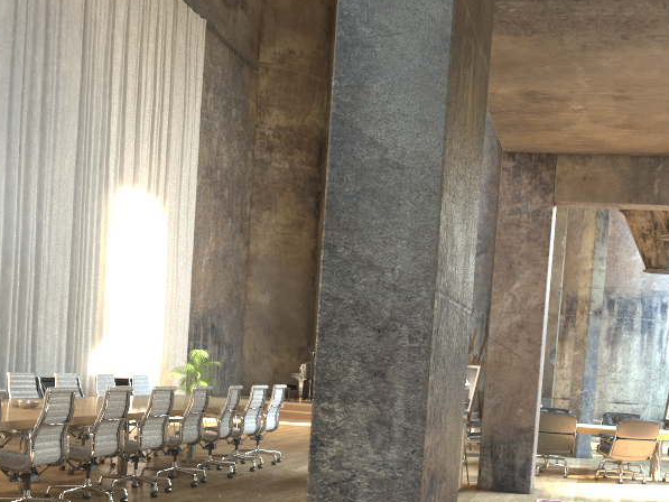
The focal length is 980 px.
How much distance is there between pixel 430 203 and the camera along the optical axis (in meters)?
3.72

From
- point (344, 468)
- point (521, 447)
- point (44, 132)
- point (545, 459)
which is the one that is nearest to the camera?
point (344, 468)

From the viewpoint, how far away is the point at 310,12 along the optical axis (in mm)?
27959

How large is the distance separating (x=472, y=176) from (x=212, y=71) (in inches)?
799

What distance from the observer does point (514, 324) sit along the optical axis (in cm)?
1117

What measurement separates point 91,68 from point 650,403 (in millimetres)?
14640

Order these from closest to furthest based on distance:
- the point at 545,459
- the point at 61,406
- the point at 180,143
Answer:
the point at 61,406
the point at 545,459
the point at 180,143

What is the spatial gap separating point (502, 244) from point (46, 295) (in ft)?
28.8

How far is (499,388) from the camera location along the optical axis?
11120mm

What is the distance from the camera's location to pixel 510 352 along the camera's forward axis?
1114 cm

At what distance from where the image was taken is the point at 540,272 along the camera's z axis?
11.2 m

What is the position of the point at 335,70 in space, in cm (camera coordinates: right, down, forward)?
(1, -66, 388)

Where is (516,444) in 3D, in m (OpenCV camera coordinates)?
(2.07, 2.17, 10.98)

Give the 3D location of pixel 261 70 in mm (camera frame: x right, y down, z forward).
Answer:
(-1860, -4597, 27224)

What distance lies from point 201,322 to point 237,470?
12.3 meters

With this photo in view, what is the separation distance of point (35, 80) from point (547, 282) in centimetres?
943

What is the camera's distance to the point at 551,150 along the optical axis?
440 inches

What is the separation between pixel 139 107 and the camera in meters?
20.2

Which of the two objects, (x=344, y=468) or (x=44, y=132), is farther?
(x=44, y=132)

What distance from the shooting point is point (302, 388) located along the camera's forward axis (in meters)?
23.9

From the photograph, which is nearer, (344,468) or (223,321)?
(344,468)

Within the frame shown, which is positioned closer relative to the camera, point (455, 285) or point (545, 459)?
point (455, 285)

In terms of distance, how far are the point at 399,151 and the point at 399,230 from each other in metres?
0.29
